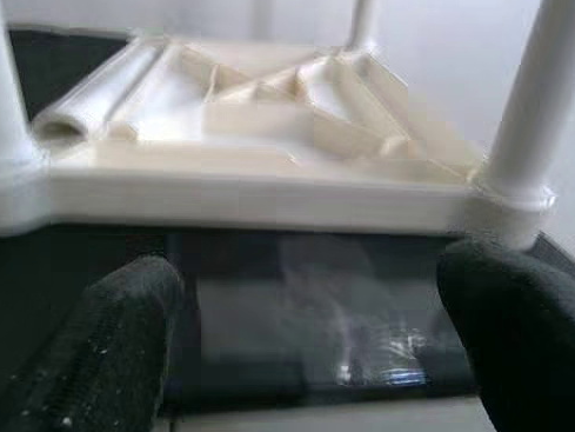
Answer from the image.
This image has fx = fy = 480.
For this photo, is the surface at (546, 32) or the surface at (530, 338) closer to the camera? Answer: the surface at (530, 338)
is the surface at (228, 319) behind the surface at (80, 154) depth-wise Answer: nope
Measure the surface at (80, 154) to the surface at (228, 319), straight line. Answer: 6.1 inches
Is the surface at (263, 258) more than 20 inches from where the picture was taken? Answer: nope
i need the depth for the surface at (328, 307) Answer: 10.3 inches
